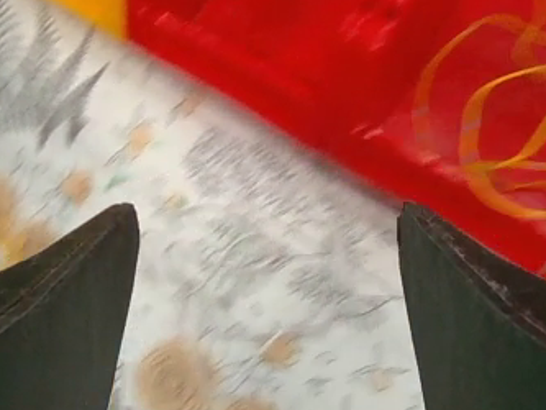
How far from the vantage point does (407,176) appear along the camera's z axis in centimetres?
27.4

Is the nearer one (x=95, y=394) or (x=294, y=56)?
(x=95, y=394)

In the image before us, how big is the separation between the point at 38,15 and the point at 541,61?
0.284 metres

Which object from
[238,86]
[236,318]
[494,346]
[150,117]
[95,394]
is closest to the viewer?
[494,346]

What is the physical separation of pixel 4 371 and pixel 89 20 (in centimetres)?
28.6

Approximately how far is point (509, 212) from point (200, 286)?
0.152 meters

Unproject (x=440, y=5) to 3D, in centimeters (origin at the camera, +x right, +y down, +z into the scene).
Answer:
(7.6, -9.1, 28.5)

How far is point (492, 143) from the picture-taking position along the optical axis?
0.991ft

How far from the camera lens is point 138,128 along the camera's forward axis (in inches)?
13.75

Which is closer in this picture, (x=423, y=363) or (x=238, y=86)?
(x=423, y=363)

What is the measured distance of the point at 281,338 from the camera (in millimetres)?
314

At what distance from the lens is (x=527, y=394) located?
78mm

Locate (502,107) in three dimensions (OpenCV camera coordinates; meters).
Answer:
(0.110, -0.047, 0.304)

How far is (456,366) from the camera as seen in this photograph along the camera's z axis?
0.108m

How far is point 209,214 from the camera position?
1.090 ft

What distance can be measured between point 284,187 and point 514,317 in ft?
0.799

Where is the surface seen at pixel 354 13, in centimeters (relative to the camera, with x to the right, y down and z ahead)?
(3.3, -7.6, 24.9)

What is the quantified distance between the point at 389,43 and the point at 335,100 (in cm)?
3.5

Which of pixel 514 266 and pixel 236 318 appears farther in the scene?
pixel 236 318

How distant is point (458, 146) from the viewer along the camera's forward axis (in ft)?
1.000

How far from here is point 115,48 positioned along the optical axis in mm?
361

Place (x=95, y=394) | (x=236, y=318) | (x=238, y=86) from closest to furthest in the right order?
(x=95, y=394) → (x=238, y=86) → (x=236, y=318)
